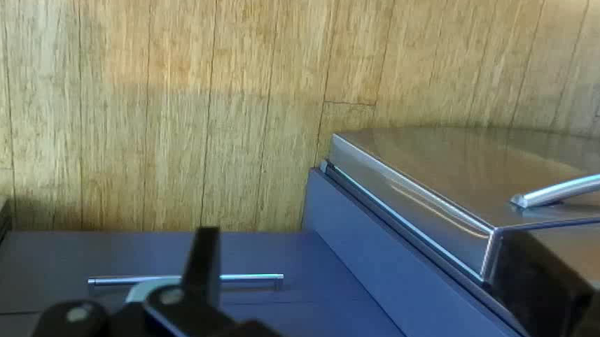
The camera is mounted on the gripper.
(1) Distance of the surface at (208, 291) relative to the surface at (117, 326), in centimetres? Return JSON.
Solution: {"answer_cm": 2.5}
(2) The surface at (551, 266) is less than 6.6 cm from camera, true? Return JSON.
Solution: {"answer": false}
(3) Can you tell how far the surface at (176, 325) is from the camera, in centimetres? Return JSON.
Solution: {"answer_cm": 10.2}
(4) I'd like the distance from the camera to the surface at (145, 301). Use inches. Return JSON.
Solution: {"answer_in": 4.3}
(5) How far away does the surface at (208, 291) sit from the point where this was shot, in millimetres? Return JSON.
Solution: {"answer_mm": 126}
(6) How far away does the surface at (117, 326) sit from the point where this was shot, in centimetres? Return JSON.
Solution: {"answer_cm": 10.8}
